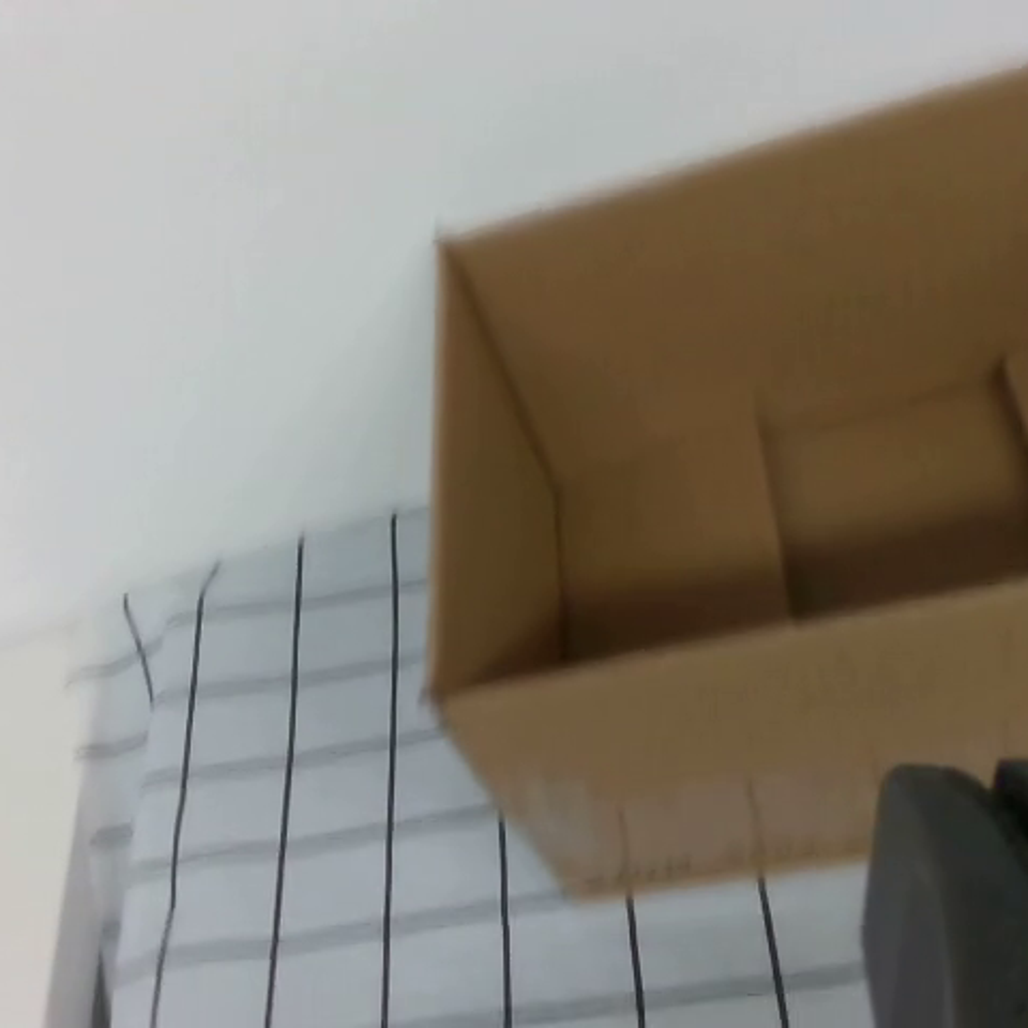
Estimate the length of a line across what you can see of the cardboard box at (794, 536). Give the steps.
Physical size ≈ 25.4 cm
Endpoints: (794, 140), (794, 862)
Size in the image = 862 - 140 = 722 px
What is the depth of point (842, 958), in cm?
45.0
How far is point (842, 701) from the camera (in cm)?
37.2
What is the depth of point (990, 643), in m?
0.351
